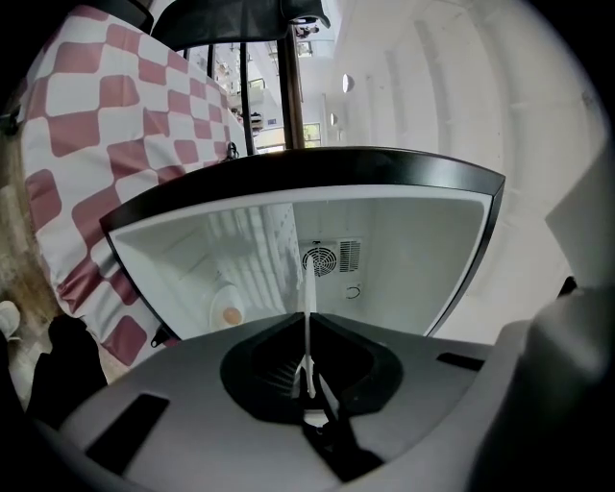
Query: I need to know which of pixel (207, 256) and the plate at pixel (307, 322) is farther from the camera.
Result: pixel (207, 256)
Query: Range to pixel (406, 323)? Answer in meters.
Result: 0.196
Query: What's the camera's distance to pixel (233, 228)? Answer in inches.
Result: 11.6
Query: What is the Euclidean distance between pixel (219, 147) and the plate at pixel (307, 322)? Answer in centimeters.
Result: 56.0
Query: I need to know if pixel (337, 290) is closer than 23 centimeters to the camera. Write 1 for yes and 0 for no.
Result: 0
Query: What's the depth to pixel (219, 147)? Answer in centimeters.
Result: 38.6
